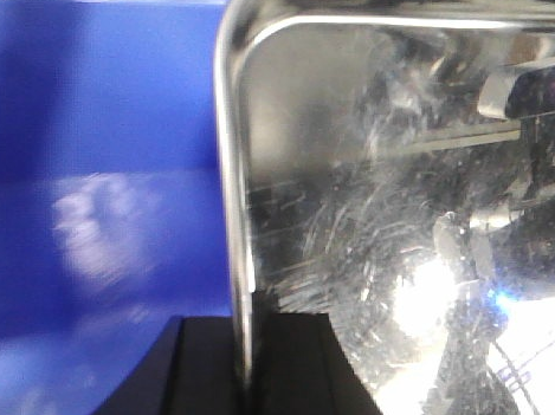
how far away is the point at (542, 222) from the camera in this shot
Maybe 18.2 centimetres.
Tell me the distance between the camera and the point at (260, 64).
It's roughly 14.8 centimetres from the lens.
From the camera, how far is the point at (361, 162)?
Around 15.9 centimetres.
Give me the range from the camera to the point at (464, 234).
Estimated at 16.9 centimetres.
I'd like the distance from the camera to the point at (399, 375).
The point at (399, 375) sits about 15.9 centimetres away.
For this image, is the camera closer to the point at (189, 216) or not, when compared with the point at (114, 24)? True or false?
false
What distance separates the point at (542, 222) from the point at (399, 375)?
~6.6 centimetres
